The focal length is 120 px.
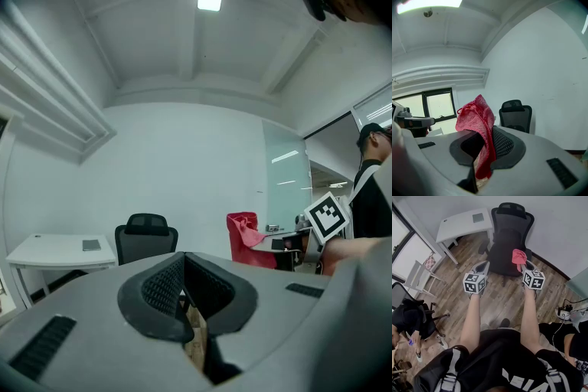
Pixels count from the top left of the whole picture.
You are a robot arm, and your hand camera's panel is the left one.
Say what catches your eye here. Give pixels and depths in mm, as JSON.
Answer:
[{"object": "chair", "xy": [144, 241], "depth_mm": 849}]

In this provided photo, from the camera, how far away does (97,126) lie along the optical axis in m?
0.993

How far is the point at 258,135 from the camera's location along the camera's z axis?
4.520 ft

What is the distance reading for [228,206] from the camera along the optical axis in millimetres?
1258

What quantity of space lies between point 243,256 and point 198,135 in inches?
53.65

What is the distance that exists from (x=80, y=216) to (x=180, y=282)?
1.731m

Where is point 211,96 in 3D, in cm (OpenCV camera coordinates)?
(28.1, -155.0, 148.6)

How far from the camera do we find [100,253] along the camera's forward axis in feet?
2.194

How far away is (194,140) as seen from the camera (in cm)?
126.9

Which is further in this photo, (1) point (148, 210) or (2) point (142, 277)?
(1) point (148, 210)

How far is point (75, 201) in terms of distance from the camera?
3.410 ft

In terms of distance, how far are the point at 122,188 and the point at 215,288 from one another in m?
1.370

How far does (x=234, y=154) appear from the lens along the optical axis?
4.302ft

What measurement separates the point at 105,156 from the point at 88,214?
0.759 meters

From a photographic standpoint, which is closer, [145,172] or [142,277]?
[142,277]

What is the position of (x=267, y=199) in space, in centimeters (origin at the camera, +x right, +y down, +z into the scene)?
(87.9, 4.2, 132.1)

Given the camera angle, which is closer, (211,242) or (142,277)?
(142,277)

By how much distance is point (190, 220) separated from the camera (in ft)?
3.939
